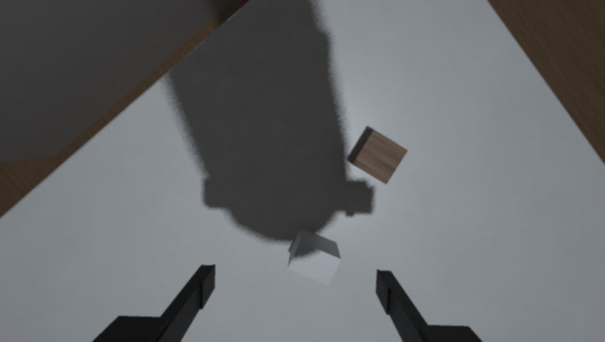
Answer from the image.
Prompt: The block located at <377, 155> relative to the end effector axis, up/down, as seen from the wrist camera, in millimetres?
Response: 51 up

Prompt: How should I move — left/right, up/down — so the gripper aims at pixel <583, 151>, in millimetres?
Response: 215 right, then 53 up

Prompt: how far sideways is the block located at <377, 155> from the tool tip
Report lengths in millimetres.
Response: 55 right

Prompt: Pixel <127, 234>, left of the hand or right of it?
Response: left

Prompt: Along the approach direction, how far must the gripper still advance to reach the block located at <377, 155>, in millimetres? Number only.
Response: 85

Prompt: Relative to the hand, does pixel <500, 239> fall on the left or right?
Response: right

